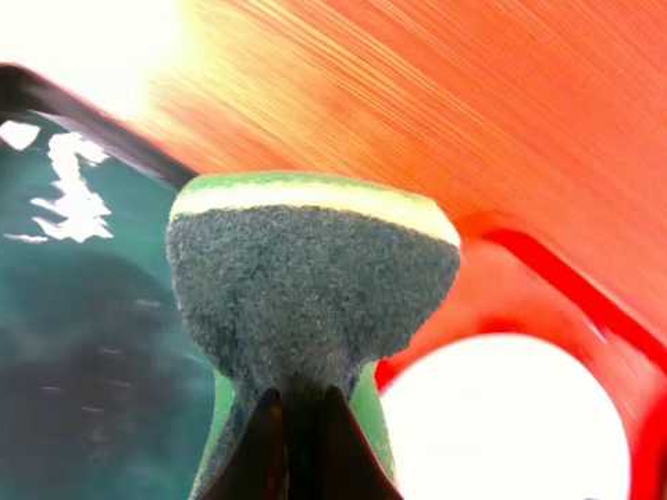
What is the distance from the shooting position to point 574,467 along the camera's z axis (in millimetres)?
288

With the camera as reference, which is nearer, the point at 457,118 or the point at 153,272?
the point at 153,272

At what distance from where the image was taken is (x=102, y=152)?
196 millimetres

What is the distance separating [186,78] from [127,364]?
0.137 metres

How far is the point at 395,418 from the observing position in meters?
0.247

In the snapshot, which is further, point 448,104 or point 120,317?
point 448,104

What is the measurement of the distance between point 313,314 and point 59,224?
5.99 inches

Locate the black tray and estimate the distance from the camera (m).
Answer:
(25,334), 0.191 m

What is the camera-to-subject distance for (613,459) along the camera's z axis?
0.952 ft

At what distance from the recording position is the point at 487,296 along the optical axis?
10.36 inches

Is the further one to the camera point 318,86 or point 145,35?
point 318,86

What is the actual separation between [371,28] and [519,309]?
0.582 ft

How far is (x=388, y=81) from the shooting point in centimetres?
23.9

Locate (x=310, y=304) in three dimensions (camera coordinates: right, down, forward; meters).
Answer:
(-0.005, 0.012, 0.100)

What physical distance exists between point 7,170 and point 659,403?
0.402 m

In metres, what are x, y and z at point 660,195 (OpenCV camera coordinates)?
(0.210, -0.035, 0.301)

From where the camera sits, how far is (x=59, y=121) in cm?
19.0

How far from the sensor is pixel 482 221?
261 mm
